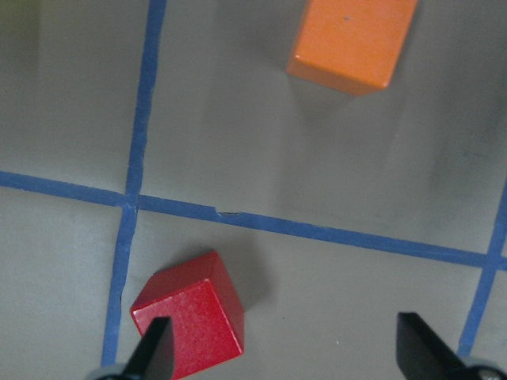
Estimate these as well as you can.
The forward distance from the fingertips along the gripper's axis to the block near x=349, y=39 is 1.3 in.
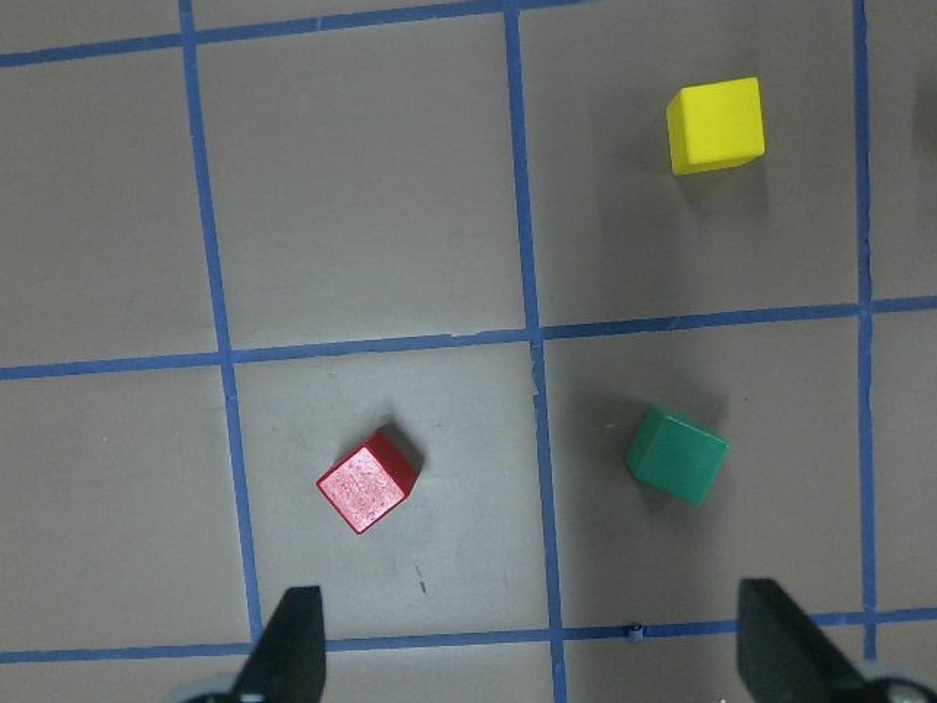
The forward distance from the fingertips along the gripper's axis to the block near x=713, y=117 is 11.9 in.
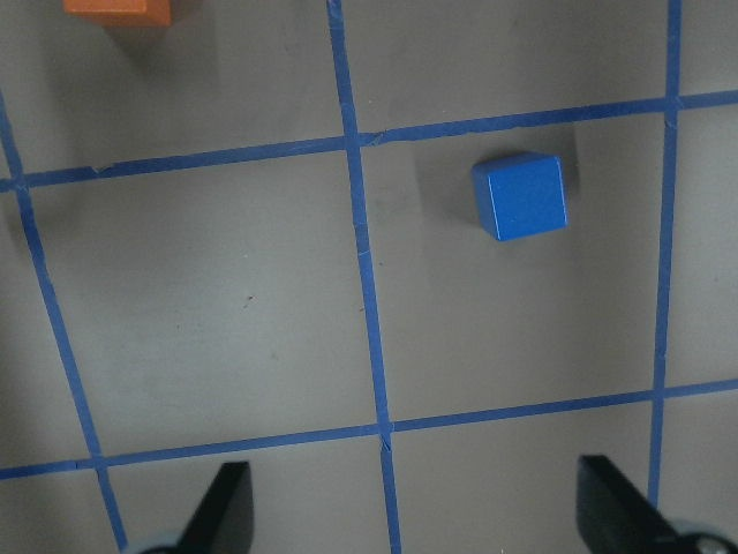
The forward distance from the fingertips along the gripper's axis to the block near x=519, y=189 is 8.2 in.
